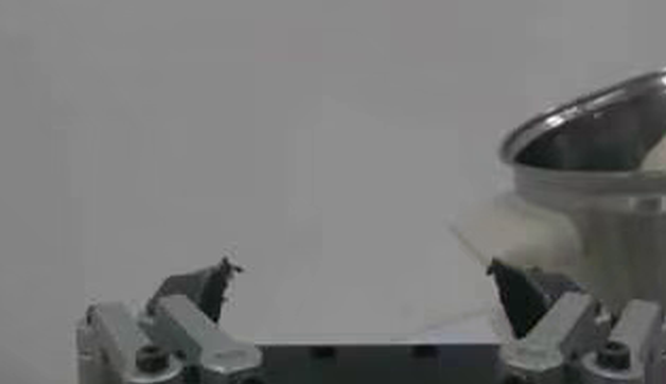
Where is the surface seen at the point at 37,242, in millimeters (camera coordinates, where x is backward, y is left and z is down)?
(-715, 302, 51)

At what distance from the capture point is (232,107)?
69.9 cm

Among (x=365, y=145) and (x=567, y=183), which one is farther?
(x=365, y=145)

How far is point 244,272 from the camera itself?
0.73m

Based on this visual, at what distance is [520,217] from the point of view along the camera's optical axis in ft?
1.15

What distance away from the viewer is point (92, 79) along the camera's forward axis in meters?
0.69

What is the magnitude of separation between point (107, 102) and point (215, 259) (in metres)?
0.19

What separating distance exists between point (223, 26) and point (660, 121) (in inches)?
16.09

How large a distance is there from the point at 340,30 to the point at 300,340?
321 mm

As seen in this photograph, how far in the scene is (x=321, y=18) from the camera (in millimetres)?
688

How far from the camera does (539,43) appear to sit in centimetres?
70.6

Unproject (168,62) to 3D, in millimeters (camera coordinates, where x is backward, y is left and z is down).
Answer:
(-688, 165, -130)

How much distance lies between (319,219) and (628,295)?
44.1 centimetres

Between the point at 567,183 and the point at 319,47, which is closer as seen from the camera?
the point at 567,183

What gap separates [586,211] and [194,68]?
0.47 metres

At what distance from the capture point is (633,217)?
0.961ft

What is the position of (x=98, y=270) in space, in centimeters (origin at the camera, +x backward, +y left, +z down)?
(-72.3, 24.1, 7.9)

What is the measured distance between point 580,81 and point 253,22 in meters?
0.34

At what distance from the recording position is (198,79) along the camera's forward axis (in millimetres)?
692

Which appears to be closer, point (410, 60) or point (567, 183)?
point (567, 183)

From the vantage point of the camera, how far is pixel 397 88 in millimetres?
705
